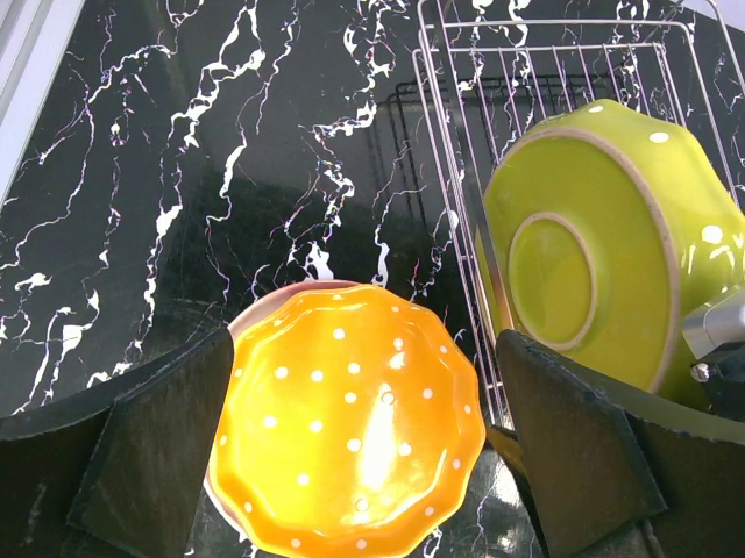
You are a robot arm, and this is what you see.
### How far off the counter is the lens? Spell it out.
Thirty-seven centimetres.

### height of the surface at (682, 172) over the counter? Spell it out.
Twenty-three centimetres.

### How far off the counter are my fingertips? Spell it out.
Twenty-two centimetres.

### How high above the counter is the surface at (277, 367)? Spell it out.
Three centimetres.

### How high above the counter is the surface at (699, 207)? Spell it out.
Twenty-three centimetres.

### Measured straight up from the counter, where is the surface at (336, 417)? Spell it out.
Three centimetres.

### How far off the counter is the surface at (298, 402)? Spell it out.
Three centimetres.

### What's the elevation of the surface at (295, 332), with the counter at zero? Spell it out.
Four centimetres.

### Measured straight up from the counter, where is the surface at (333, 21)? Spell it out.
Zero centimetres.

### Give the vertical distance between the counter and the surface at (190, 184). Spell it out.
Zero centimetres.

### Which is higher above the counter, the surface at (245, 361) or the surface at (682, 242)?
The surface at (682, 242).

